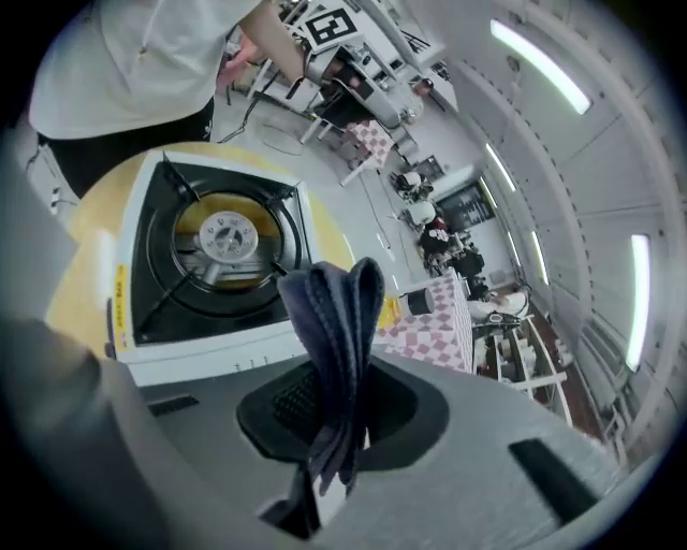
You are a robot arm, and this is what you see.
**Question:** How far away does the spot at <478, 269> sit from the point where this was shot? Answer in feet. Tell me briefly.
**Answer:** That's 10.1 feet.

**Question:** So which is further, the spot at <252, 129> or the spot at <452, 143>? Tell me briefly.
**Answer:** The spot at <452, 143> is farther.

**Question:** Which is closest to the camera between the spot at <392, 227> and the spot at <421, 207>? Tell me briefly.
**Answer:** The closer one is the spot at <392, 227>.

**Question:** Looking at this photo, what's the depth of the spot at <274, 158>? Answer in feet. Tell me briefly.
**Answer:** About 4.3 feet.

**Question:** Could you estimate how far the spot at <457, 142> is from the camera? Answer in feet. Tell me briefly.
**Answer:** 12.4 feet from the camera.

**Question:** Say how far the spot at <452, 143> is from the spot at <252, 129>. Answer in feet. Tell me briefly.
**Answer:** It comes to 19.1 feet.

